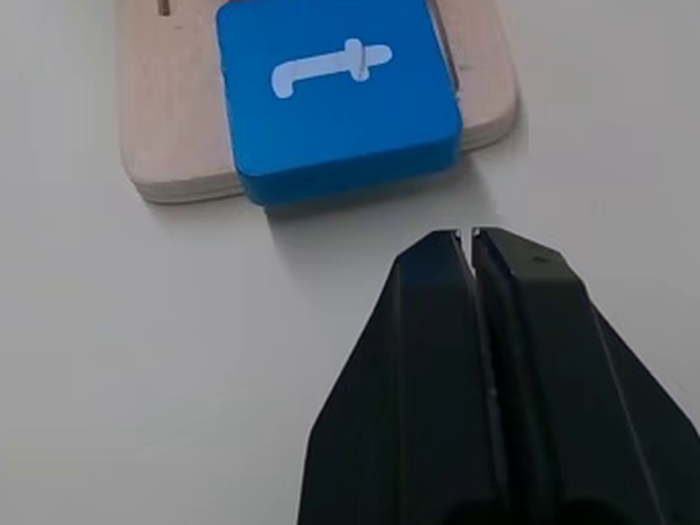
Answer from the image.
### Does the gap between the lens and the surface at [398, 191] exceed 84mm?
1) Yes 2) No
1

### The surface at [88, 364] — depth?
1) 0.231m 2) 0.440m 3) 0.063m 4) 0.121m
4

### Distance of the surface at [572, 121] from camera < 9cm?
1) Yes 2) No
2

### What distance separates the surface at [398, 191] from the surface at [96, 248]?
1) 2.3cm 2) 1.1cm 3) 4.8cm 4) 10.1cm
3

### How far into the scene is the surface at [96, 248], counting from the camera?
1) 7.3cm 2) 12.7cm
2

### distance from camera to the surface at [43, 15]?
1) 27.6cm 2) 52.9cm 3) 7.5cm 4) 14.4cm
4

